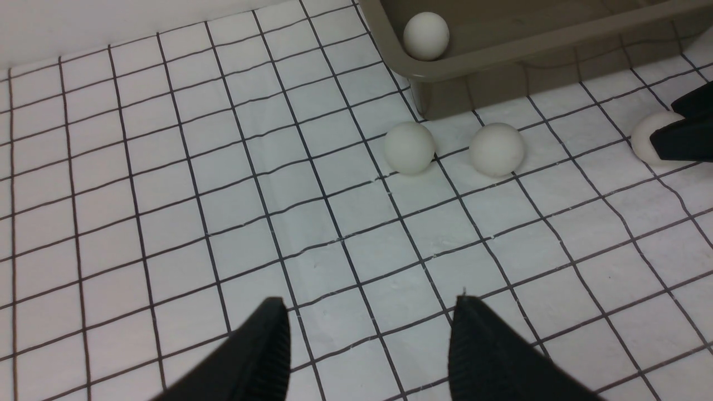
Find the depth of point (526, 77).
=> Approx. 39.7 cm
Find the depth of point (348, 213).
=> Approx. 38.8 cm
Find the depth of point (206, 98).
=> Approx. 45.8 cm
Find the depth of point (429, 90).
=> Approx. 37.5 cm
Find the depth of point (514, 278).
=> Approx. 35.4 cm
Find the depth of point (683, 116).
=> Approx. 37.3 cm
